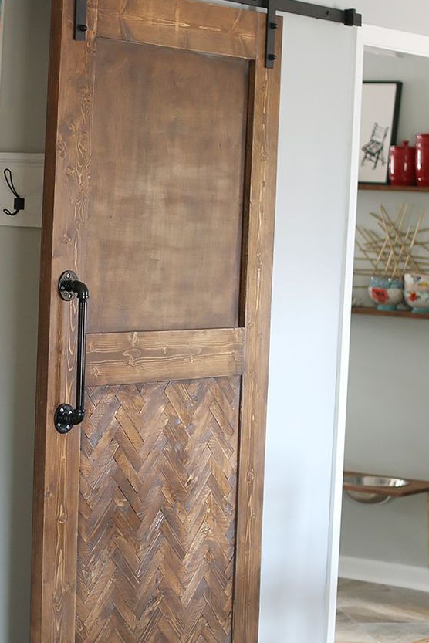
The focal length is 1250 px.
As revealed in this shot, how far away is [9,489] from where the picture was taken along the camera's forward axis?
3720mm

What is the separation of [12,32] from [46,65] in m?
0.15

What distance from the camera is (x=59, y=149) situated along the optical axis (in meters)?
3.42

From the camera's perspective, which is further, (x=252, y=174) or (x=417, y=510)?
(x=417, y=510)

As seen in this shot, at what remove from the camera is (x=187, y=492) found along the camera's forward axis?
151 inches

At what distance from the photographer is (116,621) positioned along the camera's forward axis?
367 cm

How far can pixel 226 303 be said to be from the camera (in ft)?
12.9

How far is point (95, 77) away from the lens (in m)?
3.51

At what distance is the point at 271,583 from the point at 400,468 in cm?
197

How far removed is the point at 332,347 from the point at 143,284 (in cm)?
93

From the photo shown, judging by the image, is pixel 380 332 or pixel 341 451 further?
pixel 380 332

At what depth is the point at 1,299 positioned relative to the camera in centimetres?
373

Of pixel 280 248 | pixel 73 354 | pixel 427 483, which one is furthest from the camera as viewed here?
pixel 427 483

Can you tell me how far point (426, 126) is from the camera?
594 cm

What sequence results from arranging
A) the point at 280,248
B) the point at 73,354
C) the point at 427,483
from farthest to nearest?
the point at 427,483, the point at 280,248, the point at 73,354

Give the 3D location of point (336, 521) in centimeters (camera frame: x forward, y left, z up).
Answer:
(440, -43, -71)

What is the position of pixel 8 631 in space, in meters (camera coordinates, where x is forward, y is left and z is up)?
(3.73, 0.62, -0.93)

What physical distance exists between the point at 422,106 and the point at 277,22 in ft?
6.86

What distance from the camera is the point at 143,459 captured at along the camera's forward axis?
3713 millimetres

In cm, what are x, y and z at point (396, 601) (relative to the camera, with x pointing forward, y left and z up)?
(567, -83, -128)

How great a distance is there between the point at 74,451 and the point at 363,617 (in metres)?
2.32

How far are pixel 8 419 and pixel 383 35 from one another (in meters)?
1.95
